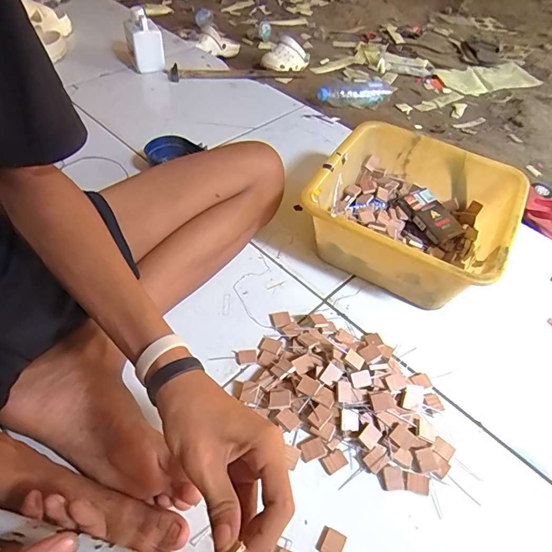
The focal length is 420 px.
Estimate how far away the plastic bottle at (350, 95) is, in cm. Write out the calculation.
Edges: (316, 96), (393, 91)
True size: about 23.2 cm
Size in the image = sqrt((393 - 316)^2 + (96 - 91)^2) = 77 px
Depth = focal length * true size / size in the image = 420 * 23.2 / 77 = 126.5 cm
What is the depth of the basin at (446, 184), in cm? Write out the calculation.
Edges: (305, 187), (507, 261)
True size: about 33.2 cm
Size in the image = sqrt((507 - 305)^2 + (261 - 187)^2) = 215 px
Depth = focal length * true size / size in the image = 420 * 33.2 / 215 = 64.9 cm
